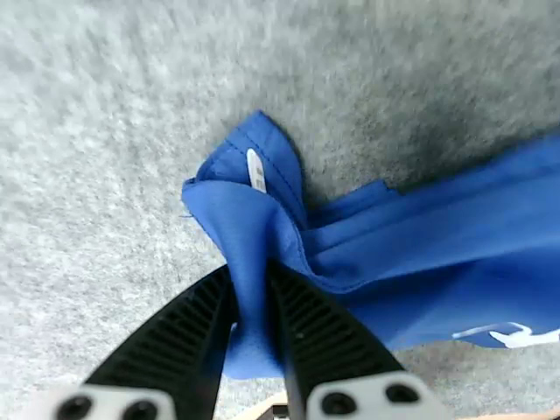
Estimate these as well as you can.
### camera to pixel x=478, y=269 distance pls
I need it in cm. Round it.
16

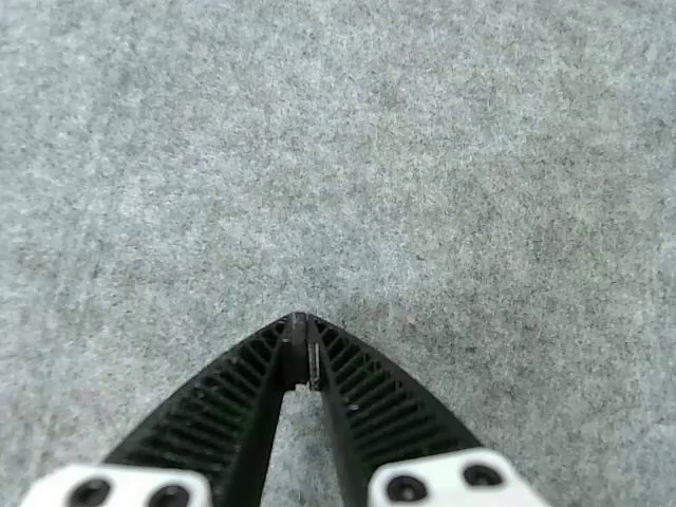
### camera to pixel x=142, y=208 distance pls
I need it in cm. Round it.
16

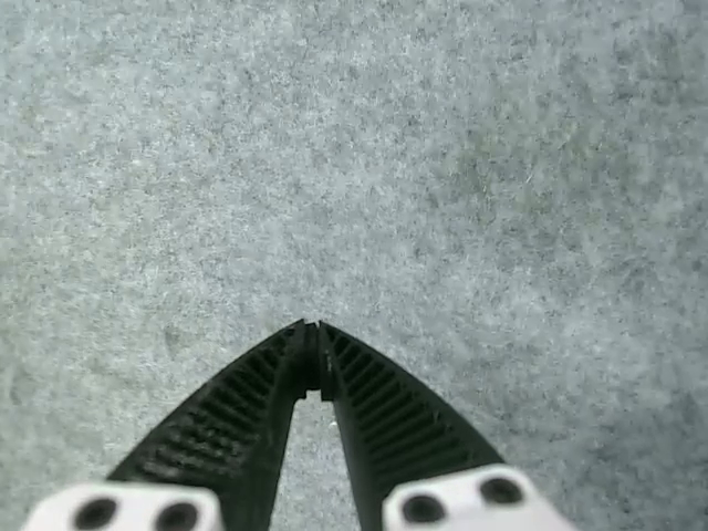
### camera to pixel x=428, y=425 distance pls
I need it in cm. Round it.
9

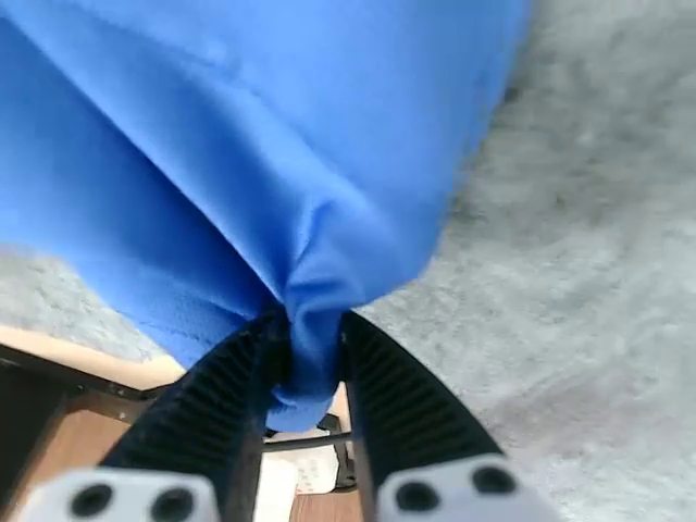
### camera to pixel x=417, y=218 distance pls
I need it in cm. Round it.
12

